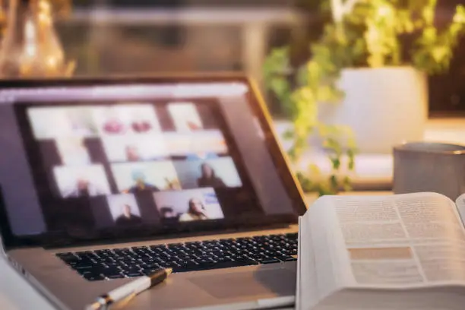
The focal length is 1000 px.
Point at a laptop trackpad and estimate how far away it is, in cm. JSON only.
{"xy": [248, 283], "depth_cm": 91.5}
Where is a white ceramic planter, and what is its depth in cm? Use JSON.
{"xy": [381, 106], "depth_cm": 144.8}
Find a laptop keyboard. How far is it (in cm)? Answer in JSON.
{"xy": [184, 256], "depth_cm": 99.6}
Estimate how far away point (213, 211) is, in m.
1.107
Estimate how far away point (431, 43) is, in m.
1.432
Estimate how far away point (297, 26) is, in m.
1.640
